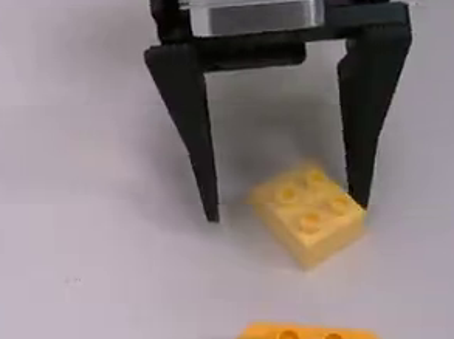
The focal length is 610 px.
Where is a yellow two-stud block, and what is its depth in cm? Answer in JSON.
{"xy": [301, 205], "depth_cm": 26.5}
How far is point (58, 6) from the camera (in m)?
0.413
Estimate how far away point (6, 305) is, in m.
0.263
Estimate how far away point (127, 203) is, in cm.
29.6
